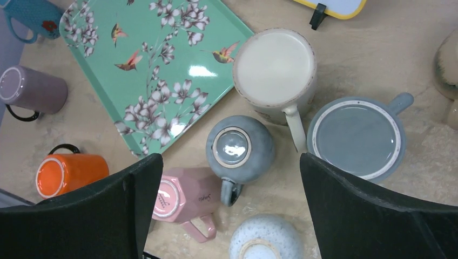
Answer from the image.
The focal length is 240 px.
Is the faceted pink mug at pixel (186, 197) horizontally offset to the right of the gripper?
=> nope
On screen, relative to the faceted pink mug at pixel (186, 197), is the glossy blue-grey ceramic mug at pixel (236, 148) up or down?
=> up
